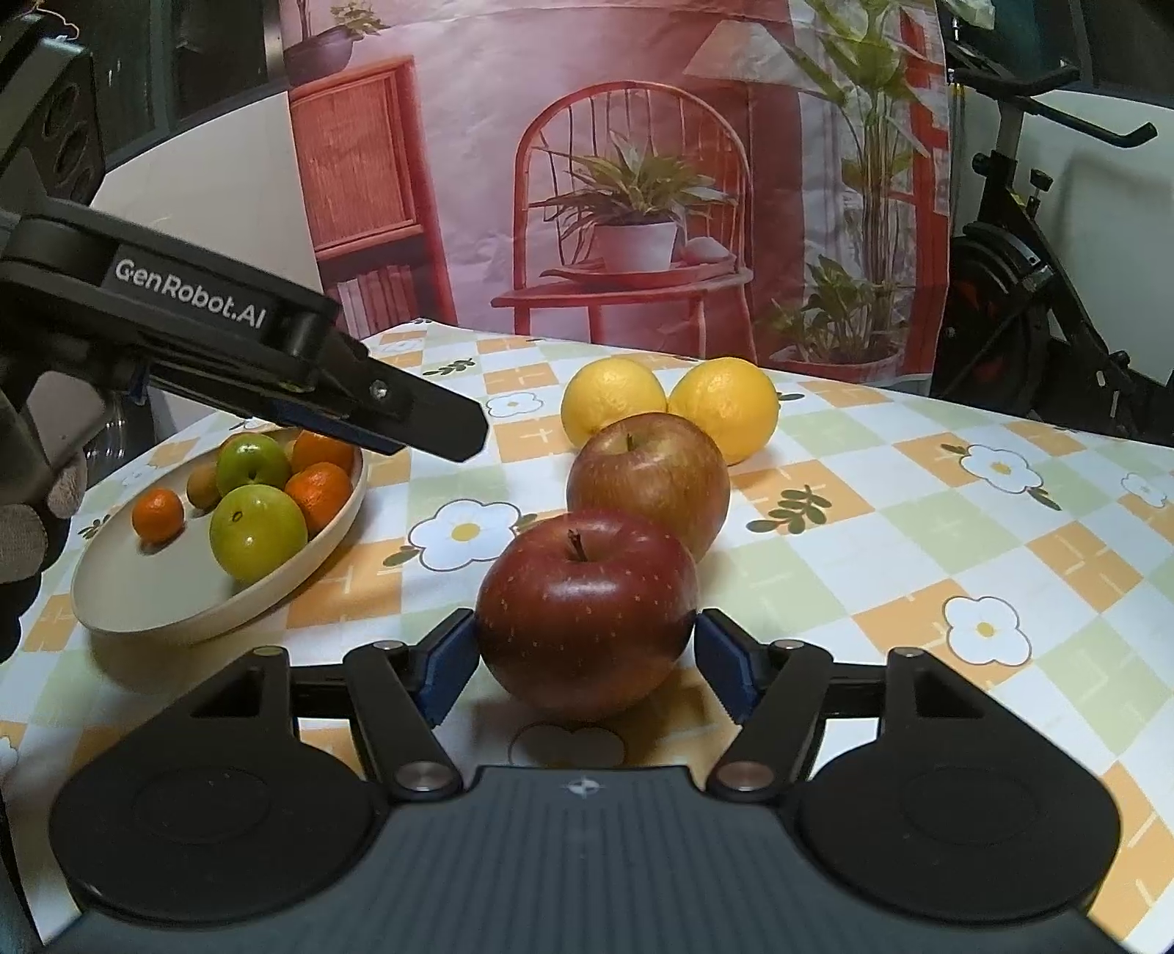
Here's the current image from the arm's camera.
| the floral checked cloth located at (1000, 544)–the beige plate located at (173, 594) distance | 41.3 centimeters |
| grip width for the red apple located at (588, 604) | 4.9 centimeters |
| farther object (the red apple located at (588, 604) | the floral checked cloth) | the floral checked cloth |
